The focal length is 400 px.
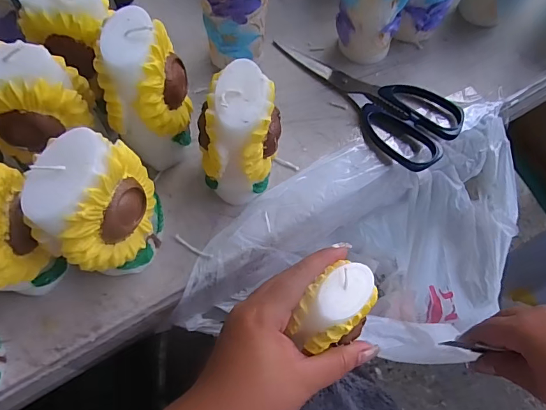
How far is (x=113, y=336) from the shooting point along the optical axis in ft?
0.909

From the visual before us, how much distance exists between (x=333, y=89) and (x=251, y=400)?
25.8 cm

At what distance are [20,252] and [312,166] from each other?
20.4cm

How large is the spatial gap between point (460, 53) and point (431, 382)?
0.836m

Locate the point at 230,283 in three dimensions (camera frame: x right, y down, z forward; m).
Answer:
(-0.032, 0.059, 0.305)

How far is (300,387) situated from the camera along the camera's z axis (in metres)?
0.241

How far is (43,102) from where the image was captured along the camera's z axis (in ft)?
0.799

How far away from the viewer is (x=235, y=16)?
307 millimetres

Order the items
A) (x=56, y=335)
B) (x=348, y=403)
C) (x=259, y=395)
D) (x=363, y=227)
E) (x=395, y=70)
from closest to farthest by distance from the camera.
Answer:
1. (x=259, y=395)
2. (x=56, y=335)
3. (x=348, y=403)
4. (x=395, y=70)
5. (x=363, y=227)

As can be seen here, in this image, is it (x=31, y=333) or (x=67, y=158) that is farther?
(x=31, y=333)

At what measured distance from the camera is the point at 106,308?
27.6cm

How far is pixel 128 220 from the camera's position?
232mm

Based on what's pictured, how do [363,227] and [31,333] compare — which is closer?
[31,333]

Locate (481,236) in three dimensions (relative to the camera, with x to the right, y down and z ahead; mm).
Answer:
(206, 31, 385)

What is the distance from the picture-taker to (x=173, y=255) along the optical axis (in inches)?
11.40

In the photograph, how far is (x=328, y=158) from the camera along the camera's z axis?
325 millimetres

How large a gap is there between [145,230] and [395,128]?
21.7 centimetres

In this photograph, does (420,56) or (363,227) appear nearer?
(420,56)

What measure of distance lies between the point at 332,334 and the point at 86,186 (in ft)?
0.541

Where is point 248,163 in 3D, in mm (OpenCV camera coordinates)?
(-15, -25, 246)

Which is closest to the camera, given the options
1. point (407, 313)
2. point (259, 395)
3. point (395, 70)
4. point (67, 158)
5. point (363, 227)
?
point (67, 158)

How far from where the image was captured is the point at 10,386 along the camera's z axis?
25.8 centimetres

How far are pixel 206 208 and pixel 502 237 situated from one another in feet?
0.906
